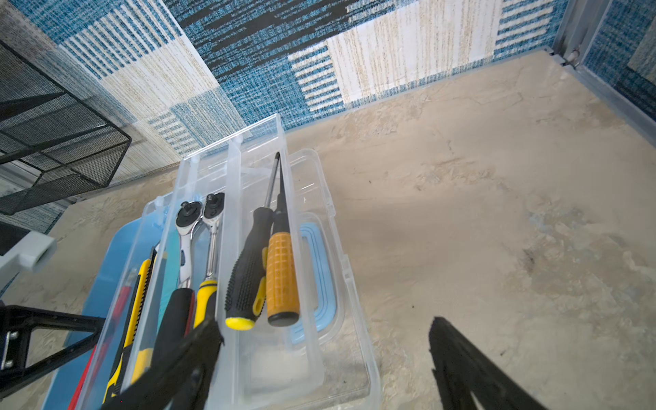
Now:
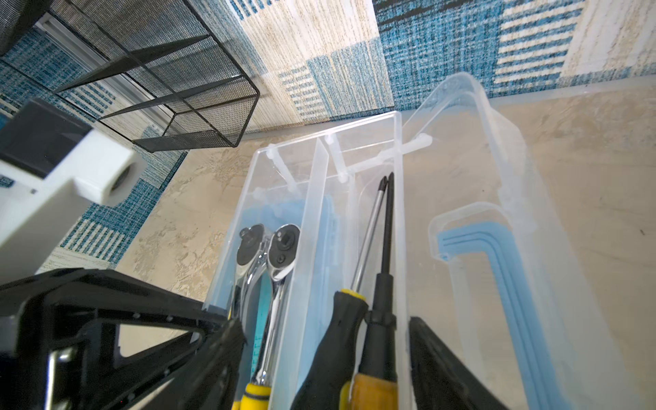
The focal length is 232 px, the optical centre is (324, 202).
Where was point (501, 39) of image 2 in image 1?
[299, 83]
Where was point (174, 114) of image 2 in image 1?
[42, 172]
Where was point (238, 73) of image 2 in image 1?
[104, 123]
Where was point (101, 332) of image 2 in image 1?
moved
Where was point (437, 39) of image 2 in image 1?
[260, 85]
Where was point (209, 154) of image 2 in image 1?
[89, 206]
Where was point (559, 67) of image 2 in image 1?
[340, 98]
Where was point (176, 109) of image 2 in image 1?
[44, 167]
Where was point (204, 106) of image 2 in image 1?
[76, 158]
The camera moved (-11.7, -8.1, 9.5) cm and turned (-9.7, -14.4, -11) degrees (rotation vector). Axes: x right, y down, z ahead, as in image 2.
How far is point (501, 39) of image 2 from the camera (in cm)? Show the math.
Same point in image 1: (299, 83)
Lens distortion: small, but non-square pixels can throw off triangulation
Depth by eye ≈ 28.5 cm
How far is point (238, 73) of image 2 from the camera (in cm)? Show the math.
Same point in image 1: (104, 123)
Lens distortion: small, but non-square pixels can throw off triangulation
Depth by eye ≈ 42.0 cm
